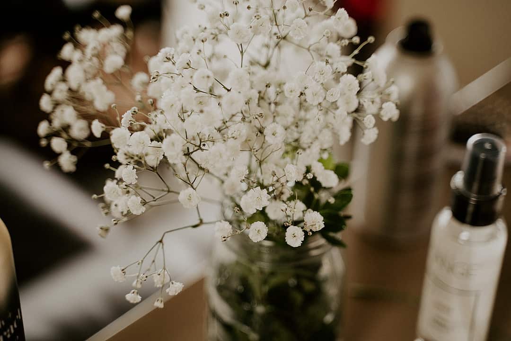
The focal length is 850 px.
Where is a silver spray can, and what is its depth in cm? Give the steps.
Position in the image: (406, 141)
Edge pixels: (388, 239), (426, 23)
Span in pixels = √((426 − 388)² + (239 − 23)²) = 219 px
Physical span ≈ 18.0 cm
Depth = focal length × physical span / span in pixels = 850 × 18.0 / 219 = 69.9 cm
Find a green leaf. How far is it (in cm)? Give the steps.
Position in the image: (339, 200)
Edge pixels: (325, 210), (351, 192)
Span in pixels = √((351 − 325)² + (210 − 192)²) = 32 px
Physical span ≈ 2.0 cm
Depth = focal length × physical span / span in pixels = 850 × 2.0 / 32 = 53.1 cm
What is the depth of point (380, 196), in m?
0.72
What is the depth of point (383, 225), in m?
0.74
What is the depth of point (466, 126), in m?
0.81
